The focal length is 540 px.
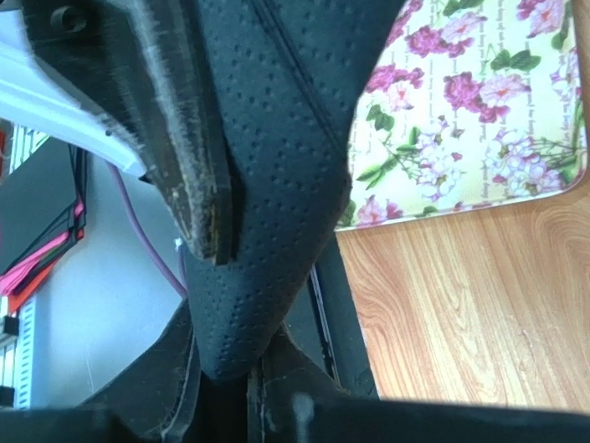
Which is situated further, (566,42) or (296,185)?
(566,42)

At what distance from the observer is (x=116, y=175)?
0.76 m

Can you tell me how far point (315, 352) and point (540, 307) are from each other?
183 millimetres

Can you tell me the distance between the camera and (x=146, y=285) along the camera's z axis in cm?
64.4

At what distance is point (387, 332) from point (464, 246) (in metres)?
0.09

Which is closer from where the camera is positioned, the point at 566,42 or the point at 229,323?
the point at 229,323

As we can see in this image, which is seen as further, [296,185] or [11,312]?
[11,312]

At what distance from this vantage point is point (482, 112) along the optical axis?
0.47 m

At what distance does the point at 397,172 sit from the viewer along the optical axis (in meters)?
0.49

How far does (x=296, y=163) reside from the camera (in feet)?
0.23

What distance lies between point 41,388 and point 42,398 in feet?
0.04

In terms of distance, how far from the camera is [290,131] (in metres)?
0.07

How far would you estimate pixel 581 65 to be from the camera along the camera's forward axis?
441mm

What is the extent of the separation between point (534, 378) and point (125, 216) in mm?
529

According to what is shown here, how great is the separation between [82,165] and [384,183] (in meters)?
0.53

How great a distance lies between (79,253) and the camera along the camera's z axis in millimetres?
760

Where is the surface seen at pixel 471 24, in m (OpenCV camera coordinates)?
(0.153, -0.173, 0.506)

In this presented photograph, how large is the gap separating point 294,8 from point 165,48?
16mm

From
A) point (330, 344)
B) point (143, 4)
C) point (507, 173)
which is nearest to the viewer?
point (143, 4)

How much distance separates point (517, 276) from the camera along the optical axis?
16.14 inches

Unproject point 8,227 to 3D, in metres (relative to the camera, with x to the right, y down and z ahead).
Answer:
(-0.483, 0.009, 0.856)

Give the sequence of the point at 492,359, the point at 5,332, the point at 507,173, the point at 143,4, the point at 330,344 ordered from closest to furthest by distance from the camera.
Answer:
the point at 143,4
the point at 492,359
the point at 507,173
the point at 330,344
the point at 5,332

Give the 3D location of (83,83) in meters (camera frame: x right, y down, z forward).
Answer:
(-0.043, -0.028, 0.106)
